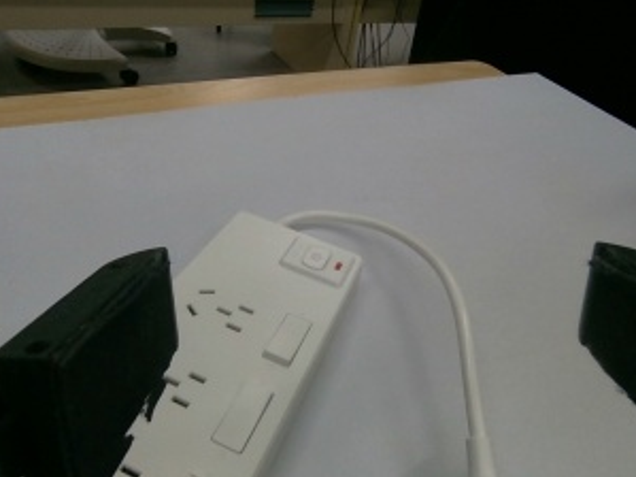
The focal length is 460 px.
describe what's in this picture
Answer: A white power strip with its cord lies on a white-topped table between two black gripper fingers, with a chair base visible on the floor behind.
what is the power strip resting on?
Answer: a white tabletop
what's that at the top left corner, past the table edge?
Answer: a chair base with casters
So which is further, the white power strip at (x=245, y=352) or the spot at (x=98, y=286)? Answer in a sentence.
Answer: Out of the white power strip at (x=245, y=352) and the spot at (x=98, y=286), the one further from the camera is the white power strip at (x=245, y=352).
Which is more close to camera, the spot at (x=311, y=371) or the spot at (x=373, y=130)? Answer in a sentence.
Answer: Weighing the spot at (x=311, y=371) against the spot at (x=373, y=130) for camera distance, the nearer is the spot at (x=311, y=371).
